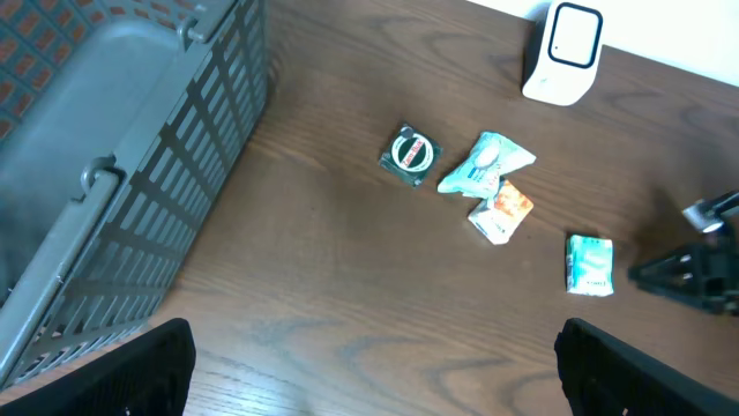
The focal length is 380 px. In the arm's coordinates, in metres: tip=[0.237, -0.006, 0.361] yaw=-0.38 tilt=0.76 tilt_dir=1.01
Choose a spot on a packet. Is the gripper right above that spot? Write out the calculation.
Packet: at (499, 156)
Spot straight below the gripper: (318, 324)
Offset right in the picture ≈ 0.225 m
Offset up in the picture ≈ 0.214 m
Picture right, in the arm's axes = (cos(yaw), sin(yaw)) = (cos(-0.38), sin(-0.38)) = (0.929, -0.371)
Picture up, in the arm's axes = (-sin(yaw), cos(yaw)) = (0.371, 0.929)
Move = offset right × picture right + offset up × picture up = 0.225 × (0.929, -0.371) + 0.214 × (0.371, 0.929) = (0.288, 0.115) m
New position = tip + move = (0.237, -0.006) + (0.288, 0.115) = (0.525, 0.109) m
Length of the move = √(0.288² + 0.115²) = 0.310 m
Lined up (within 0.02 m)? 0.310 ≥ 0.02, so no
